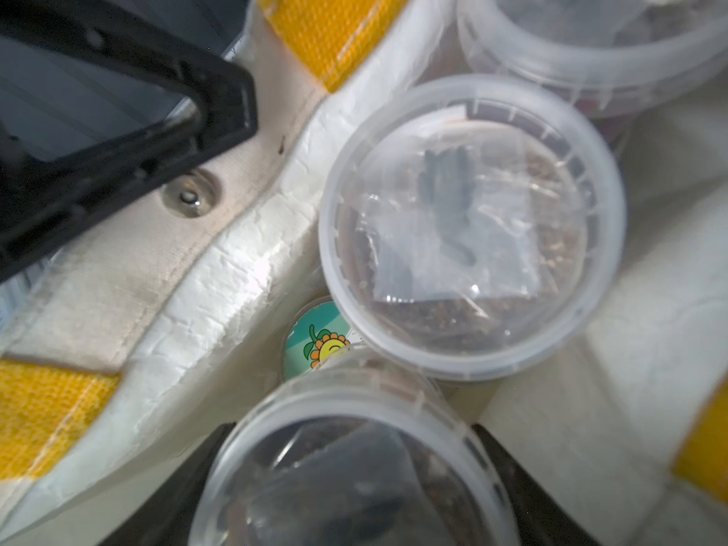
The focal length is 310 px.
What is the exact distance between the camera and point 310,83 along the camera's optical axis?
0.304ft

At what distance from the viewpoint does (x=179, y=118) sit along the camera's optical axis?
7.7 centimetres

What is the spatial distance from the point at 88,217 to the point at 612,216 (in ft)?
0.39

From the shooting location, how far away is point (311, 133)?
0.317 ft

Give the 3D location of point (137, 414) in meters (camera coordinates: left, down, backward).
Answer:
(0.087, 0.050, -0.115)

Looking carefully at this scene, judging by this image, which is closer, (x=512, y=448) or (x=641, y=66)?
(x=641, y=66)

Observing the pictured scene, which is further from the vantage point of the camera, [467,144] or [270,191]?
[270,191]

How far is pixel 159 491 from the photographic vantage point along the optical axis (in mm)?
67

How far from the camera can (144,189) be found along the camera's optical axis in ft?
0.25

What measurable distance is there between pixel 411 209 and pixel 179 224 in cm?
7.5

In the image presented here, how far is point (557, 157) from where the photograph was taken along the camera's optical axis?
67 millimetres

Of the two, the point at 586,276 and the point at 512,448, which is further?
the point at 512,448

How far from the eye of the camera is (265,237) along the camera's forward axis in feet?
0.36

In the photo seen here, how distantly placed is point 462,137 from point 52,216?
98 millimetres

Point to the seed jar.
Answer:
[337,501]

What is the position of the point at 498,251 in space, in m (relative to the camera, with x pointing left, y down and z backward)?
(-0.030, -0.005, -0.070)

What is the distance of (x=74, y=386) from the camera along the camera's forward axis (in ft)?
0.32
